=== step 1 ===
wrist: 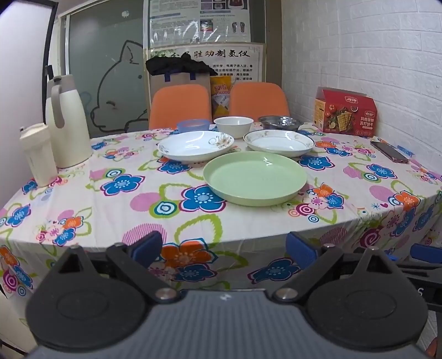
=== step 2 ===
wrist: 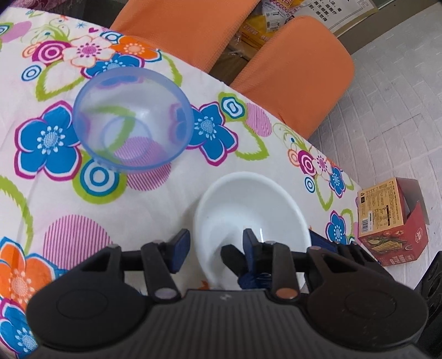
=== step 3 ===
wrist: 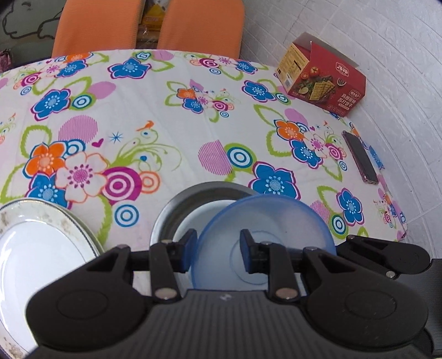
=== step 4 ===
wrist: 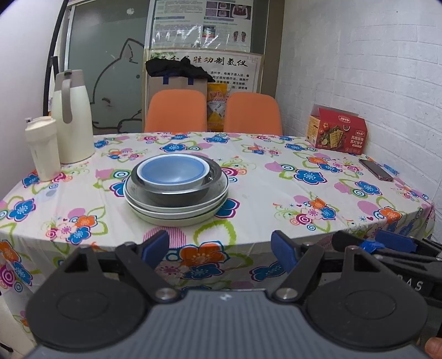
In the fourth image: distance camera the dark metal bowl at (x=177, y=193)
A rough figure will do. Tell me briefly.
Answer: 266 mm or so.
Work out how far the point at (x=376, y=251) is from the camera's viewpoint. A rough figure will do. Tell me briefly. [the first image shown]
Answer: The depth is 75 mm.
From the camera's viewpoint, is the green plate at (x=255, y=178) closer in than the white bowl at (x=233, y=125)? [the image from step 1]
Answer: Yes.
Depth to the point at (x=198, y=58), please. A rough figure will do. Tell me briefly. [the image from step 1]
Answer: 1379 mm, roughly.
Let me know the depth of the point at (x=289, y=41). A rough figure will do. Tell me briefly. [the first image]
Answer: 1216 mm or so.
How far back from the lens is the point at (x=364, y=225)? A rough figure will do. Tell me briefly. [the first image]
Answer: About 270 mm.
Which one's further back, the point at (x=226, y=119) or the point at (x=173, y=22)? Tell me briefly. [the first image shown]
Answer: The point at (x=173, y=22) is deeper.
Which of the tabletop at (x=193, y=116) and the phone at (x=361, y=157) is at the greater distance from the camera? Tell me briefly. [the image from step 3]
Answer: The phone is deeper.
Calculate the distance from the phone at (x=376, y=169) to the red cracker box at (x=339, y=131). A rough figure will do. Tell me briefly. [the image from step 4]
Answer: They're about 214 mm apart.
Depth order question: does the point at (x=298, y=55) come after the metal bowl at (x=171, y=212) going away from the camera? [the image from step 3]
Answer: Yes.
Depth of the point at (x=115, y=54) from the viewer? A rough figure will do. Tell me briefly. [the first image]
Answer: About 1267 mm.
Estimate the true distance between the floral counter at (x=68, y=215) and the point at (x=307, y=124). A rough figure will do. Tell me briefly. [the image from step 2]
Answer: Best guess: 825 mm.
